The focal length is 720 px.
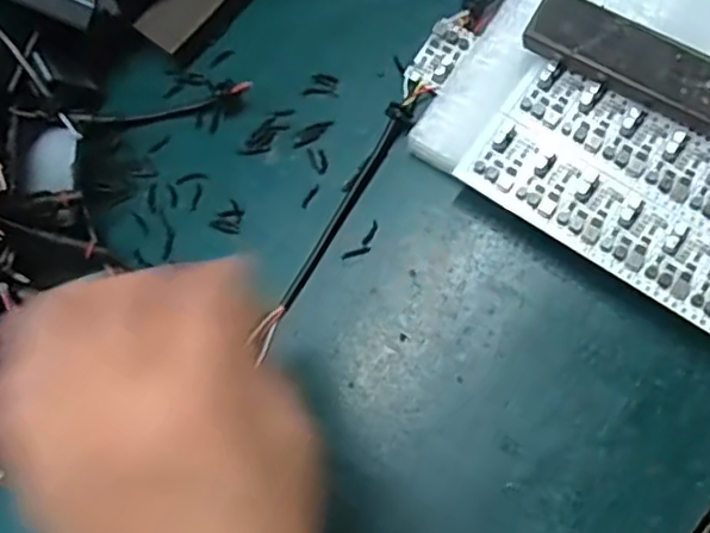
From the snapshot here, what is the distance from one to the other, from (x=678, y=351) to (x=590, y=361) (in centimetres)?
4.1

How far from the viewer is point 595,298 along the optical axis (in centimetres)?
33.1

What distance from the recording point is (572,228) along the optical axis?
32.4cm

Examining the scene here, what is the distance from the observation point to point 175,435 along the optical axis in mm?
203

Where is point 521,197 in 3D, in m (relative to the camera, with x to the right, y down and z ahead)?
(0.078, -0.033, 0.332)

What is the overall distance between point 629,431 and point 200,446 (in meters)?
0.199

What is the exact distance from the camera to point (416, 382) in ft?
1.096

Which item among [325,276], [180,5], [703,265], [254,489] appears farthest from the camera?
[180,5]

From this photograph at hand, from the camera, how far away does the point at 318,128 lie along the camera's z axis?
0.383 m

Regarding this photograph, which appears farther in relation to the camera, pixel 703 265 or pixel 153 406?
pixel 703 265

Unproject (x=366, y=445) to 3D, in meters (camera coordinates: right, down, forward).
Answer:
(0.005, 0.082, 0.328)

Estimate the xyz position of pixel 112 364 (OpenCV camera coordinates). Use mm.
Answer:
(-69, 28, 216)

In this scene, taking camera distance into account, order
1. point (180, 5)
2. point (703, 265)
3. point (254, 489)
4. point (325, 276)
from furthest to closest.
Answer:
point (180, 5) > point (325, 276) > point (703, 265) > point (254, 489)

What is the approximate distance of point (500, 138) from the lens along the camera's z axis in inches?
13.46

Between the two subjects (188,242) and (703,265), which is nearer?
(703,265)

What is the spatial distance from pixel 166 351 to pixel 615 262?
0.660 ft

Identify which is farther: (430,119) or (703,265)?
(430,119)

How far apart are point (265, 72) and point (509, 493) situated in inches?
9.83

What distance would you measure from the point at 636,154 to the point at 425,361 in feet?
0.462

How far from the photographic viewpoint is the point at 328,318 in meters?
0.350

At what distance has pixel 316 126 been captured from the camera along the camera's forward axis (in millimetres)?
383

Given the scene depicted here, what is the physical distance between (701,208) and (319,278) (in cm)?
18.4

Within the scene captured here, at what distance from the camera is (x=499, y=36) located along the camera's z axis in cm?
36.5
